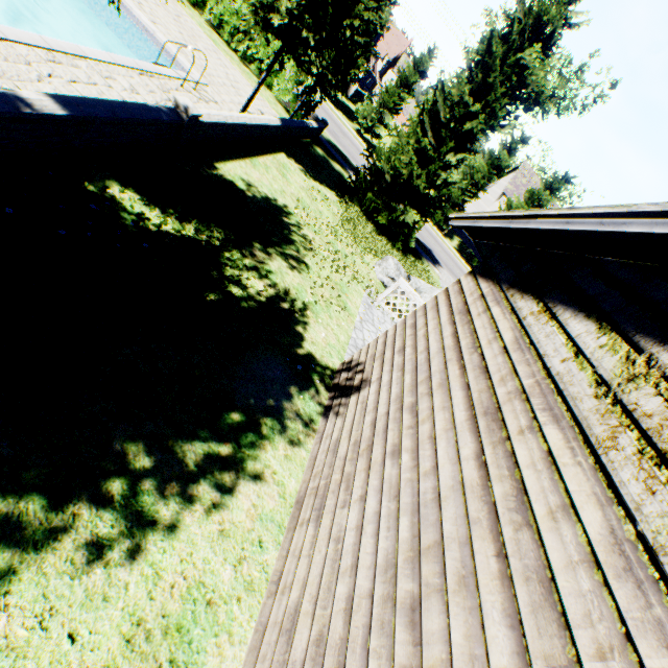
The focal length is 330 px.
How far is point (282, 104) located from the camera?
17.3m

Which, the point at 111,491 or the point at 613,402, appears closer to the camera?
the point at 613,402

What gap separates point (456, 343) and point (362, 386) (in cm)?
181

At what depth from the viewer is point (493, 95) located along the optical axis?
1199 cm

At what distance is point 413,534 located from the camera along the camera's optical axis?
2.79 meters

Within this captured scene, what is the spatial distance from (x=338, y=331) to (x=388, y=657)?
6.30 meters

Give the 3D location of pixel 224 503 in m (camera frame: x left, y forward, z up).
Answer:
(1.28, 3.92, -1.99)

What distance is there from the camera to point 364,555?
302 cm

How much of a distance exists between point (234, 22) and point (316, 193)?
10007 millimetres

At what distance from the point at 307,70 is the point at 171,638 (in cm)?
1853

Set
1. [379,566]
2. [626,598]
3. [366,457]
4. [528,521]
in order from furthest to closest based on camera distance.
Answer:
[366,457]
[379,566]
[528,521]
[626,598]

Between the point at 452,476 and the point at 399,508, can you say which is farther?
the point at 399,508

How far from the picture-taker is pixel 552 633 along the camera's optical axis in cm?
174

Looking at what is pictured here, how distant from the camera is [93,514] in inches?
120

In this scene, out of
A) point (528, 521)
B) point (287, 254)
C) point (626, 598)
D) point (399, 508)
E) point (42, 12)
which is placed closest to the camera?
point (626, 598)

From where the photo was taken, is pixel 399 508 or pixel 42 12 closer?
pixel 399 508

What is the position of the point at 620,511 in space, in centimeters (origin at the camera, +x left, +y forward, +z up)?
(-162, 189, -101)

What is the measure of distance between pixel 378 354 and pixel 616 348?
3719 millimetres

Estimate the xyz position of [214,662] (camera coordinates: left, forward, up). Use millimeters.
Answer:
(1093, 3055, -3002)

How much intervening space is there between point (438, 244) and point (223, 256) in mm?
26731

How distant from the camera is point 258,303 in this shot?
6512 millimetres

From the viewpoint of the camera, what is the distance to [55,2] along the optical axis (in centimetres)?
1014

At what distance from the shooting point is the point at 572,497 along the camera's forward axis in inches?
83.4
